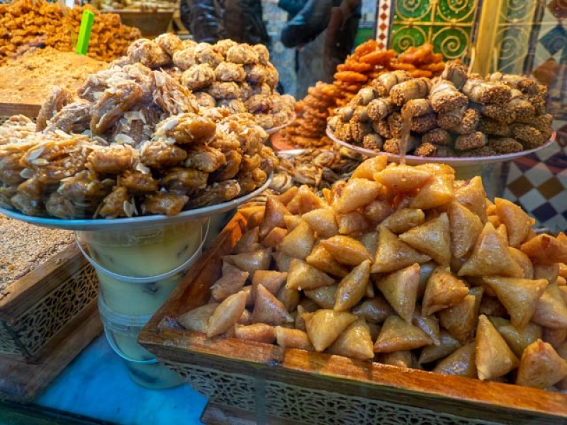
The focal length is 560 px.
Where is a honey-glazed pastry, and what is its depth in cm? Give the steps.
Position in the image: (186, 129)
Edges: (155, 129), (215, 128)
Size in the image = sqrt((215 - 155)^2 + (129 - 128)^2) = 60 px
Actual size: about 6.5 cm
Distance = focal length * actual size / size in the image = 560 * 6.5 / 60 = 60.7 cm
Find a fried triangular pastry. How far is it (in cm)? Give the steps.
Position in the image: (492, 352)
Edges: (481, 314), (499, 376)
Size in the image = sqrt((499 - 481)^2 + (376 - 314)^2) = 65 px
Actual size: about 6.5 cm
Distance = focal length * actual size / size in the image = 560 * 6.5 / 65 = 56.0 cm
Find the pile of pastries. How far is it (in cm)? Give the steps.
Position in the image: (447, 114)
Edges: (328, 122), (549, 114)
Size in the image = sqrt((549 - 328)^2 + (122 - 114)^2) = 221 px
Actual size: about 35.4 cm
Distance = focal length * actual size / size in the image = 560 * 35.4 / 221 = 89.7 cm
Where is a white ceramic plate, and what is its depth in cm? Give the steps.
Position in the image: (441, 159)
Edges: (327, 133), (550, 144)
Size in the image = sqrt((550 - 327)^2 + (144 - 133)^2) = 223 px
Actual size: about 35.1 cm
Distance = focal length * actual size / size in the image = 560 * 35.1 / 223 = 88.1 cm
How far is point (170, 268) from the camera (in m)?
0.696
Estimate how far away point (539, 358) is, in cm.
55.0
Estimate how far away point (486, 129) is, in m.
0.894
